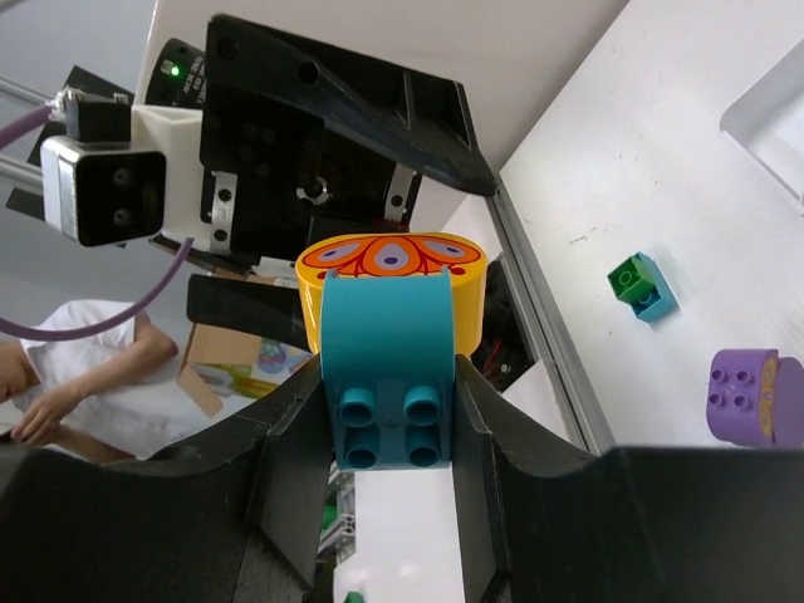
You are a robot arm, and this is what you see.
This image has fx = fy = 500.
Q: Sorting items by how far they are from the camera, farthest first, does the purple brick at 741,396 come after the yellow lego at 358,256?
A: No
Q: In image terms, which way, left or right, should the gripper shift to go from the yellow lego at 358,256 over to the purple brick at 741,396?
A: Right
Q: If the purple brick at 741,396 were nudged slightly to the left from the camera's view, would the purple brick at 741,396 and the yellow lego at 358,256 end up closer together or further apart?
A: Closer together
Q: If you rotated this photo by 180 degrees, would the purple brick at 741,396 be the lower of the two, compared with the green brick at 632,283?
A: No
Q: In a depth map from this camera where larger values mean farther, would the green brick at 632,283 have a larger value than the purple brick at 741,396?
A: Yes
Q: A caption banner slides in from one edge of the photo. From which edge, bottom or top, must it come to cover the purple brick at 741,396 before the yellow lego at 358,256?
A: Bottom
